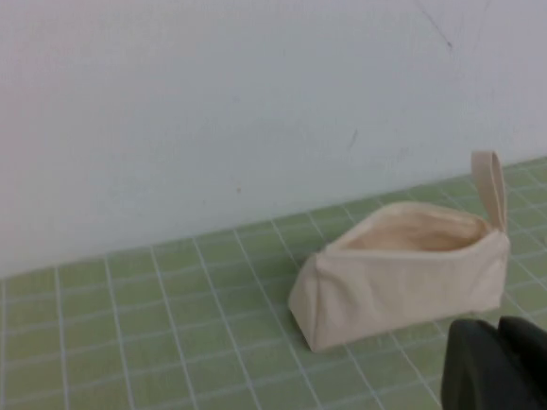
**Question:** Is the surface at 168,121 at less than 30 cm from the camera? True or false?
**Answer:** False

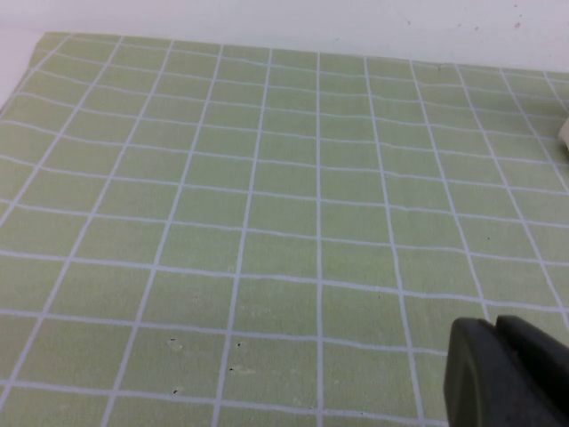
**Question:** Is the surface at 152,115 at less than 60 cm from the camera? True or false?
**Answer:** True

